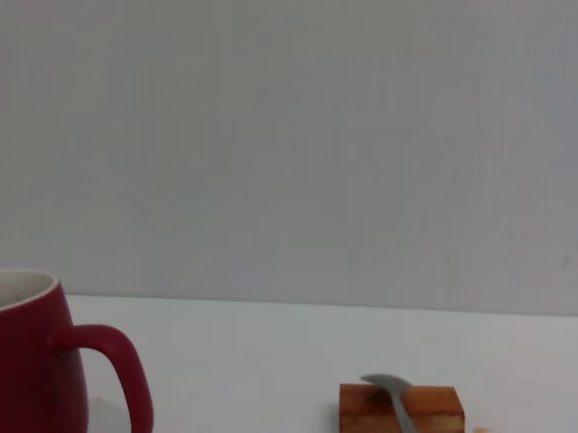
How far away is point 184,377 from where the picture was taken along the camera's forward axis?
0.349 meters

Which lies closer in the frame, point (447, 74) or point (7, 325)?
point (7, 325)

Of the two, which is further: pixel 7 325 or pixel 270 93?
pixel 270 93

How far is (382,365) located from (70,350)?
20.5 cm

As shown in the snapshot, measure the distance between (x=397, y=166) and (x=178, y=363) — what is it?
0.225 meters

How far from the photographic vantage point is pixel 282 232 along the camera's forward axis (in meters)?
0.470

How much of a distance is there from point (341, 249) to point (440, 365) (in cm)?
13.8

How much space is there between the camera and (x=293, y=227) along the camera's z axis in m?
0.468

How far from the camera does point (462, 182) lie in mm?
438

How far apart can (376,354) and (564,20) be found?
0.275m

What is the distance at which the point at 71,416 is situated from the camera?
0.794ft

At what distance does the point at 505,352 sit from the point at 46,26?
43.3cm

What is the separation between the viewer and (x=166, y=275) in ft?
1.634

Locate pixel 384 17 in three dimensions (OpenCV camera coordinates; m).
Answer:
(0.067, -0.150, 0.413)

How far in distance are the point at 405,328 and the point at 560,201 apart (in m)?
0.157

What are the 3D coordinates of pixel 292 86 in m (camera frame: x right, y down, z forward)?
(-0.002, -0.105, 0.436)

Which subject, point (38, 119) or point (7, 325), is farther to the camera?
point (38, 119)

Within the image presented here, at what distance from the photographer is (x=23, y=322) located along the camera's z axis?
21.8cm

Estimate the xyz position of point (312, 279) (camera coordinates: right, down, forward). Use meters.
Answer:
(0.015, 0.054, 0.478)

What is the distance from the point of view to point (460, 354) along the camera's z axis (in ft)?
1.242

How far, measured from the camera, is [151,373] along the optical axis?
0.355 m
